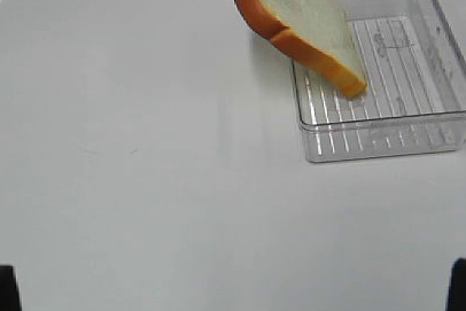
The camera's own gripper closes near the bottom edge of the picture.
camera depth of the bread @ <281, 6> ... 442 millimeters
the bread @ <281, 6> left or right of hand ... Right
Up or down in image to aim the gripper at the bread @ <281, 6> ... Up
